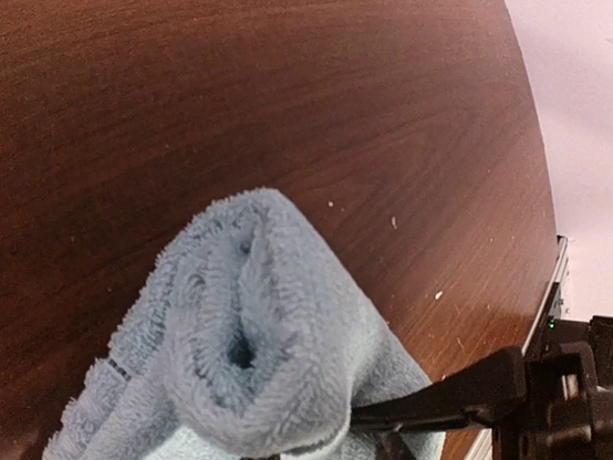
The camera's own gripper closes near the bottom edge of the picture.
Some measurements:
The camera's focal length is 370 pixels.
Measure how far the towel located at [247, 348] is from the gripper's fingertips.
[A] 5 cm [B] 4 cm
[B]
